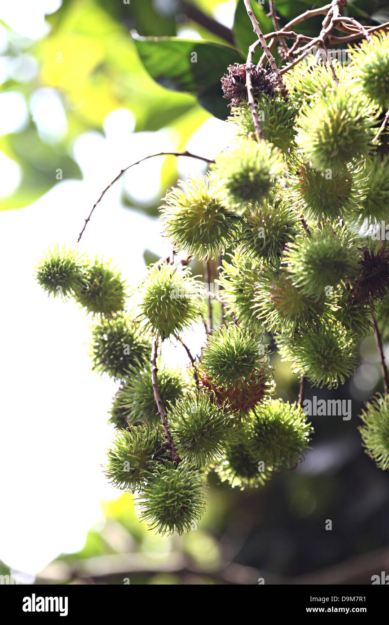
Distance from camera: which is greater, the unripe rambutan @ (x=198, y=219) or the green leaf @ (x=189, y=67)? green leaf
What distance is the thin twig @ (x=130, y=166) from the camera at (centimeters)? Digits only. 41.7
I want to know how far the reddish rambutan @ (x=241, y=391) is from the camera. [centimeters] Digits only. 38.4
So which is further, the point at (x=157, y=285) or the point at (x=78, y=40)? point at (x=78, y=40)
